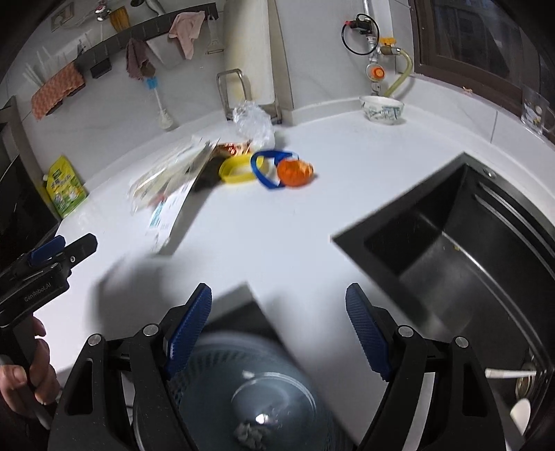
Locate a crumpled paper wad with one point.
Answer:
(251, 433)

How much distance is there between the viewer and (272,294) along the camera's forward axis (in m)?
0.18

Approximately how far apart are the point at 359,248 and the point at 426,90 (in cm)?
53.6

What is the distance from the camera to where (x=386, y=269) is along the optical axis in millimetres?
182

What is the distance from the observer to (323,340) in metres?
0.15

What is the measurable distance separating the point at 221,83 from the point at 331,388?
0.73m

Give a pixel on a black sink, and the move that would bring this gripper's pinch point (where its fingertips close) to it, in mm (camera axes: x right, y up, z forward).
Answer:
(451, 249), offset (416, 4, 260)

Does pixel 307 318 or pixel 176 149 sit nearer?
pixel 307 318

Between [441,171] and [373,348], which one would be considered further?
[441,171]

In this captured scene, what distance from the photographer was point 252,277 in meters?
0.20

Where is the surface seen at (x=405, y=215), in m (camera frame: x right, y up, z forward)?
(0.160, 0.026, 0.234)

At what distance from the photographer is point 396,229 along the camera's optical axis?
240 millimetres

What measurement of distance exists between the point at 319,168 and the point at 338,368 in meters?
0.27

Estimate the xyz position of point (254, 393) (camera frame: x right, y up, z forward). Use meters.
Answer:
(-0.019, -0.122, 0.131)

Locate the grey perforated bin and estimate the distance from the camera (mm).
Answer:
(208, 399), 128 mm

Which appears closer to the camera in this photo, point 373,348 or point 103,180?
point 373,348

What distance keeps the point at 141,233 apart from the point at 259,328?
23.5 cm

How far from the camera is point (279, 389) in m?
0.13

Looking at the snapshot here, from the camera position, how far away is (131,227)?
0.29 metres

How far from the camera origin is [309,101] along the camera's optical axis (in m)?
0.46
